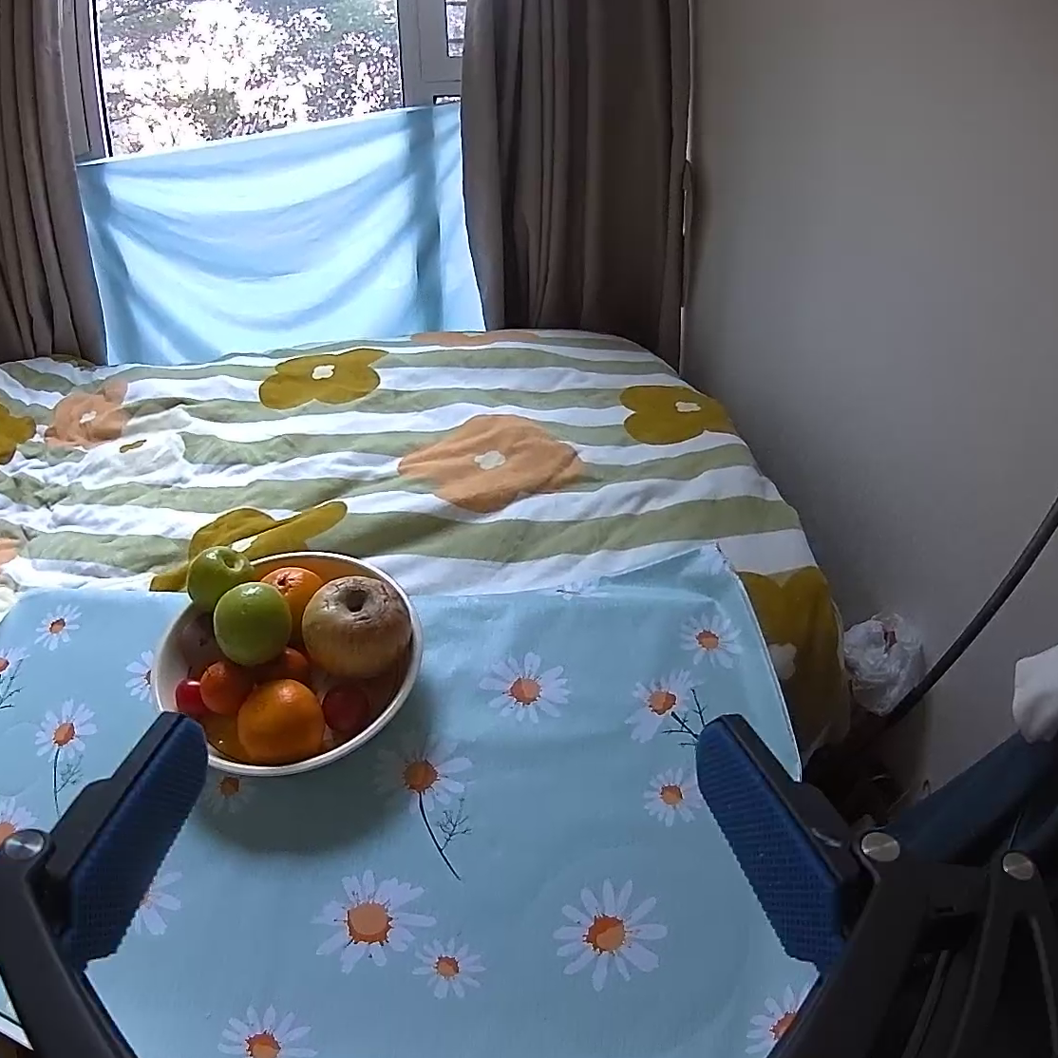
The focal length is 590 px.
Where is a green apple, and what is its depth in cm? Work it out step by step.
Position in the image: (253, 620)
Opposite edges: (252, 581), (252, 665)
Span in the image = 665 - 581 = 84 px
Actual span ~ 5.5 cm
Depth = focal length * actual span / span in the image = 590 * 5.5 / 84 = 38.6 cm
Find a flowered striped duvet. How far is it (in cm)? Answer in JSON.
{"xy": [447, 458], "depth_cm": 93.5}
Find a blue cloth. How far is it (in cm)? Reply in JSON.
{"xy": [331, 230], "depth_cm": 137.5}
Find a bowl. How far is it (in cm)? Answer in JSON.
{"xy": [389, 689], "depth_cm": 38.3}
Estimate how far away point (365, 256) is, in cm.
143.3
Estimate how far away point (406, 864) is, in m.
0.307
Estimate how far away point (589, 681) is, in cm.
40.0
